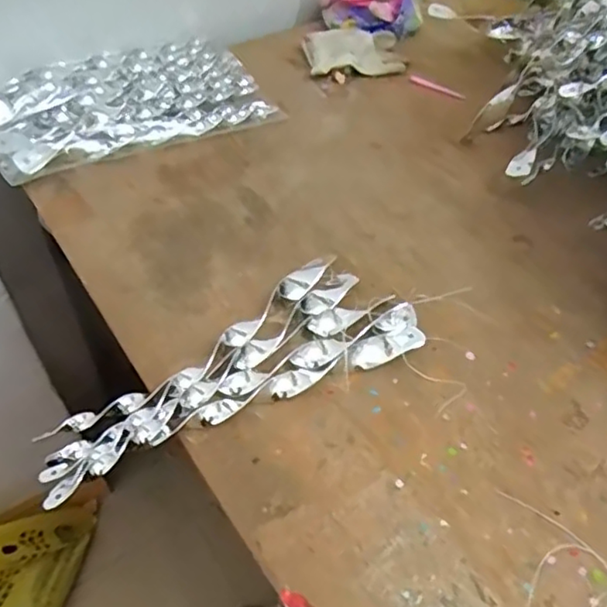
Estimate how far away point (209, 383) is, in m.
0.45
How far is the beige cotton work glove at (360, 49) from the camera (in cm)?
77.6
